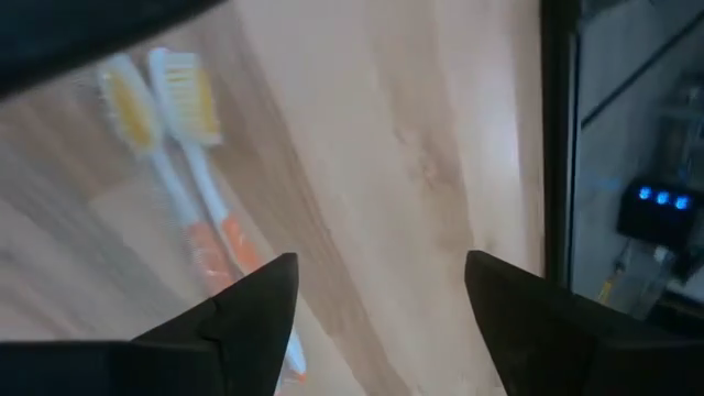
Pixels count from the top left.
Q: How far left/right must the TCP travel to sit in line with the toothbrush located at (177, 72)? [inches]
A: 2.9 left
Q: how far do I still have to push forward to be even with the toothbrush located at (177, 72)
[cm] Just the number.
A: 3.7
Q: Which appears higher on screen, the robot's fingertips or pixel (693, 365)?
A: the robot's fingertips
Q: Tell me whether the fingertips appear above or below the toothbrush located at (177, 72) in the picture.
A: below
